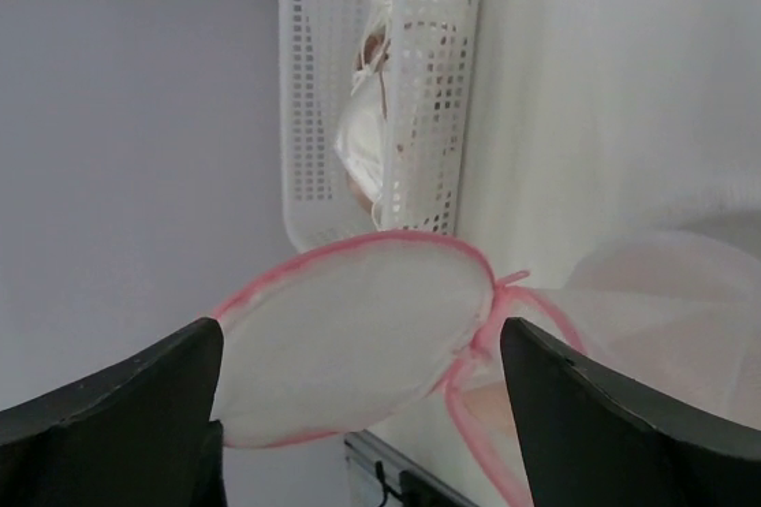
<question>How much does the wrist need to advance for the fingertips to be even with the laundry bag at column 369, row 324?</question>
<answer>Approximately 5.0 centimetres.</answer>
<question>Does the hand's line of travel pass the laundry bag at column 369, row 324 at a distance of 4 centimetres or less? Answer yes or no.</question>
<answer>no</answer>
